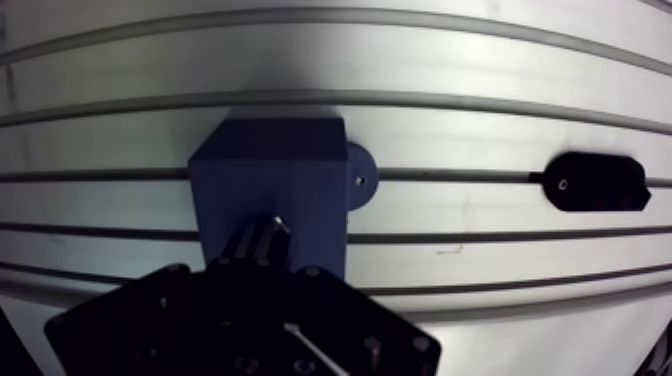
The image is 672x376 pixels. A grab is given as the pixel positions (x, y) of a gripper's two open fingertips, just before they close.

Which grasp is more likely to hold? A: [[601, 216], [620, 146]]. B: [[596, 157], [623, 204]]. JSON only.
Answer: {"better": "A", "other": "slips"}

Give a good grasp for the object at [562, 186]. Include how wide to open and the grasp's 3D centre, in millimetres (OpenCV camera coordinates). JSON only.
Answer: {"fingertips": [[588, 214], [608, 150]], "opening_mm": 54, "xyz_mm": [203, -12, 240]}

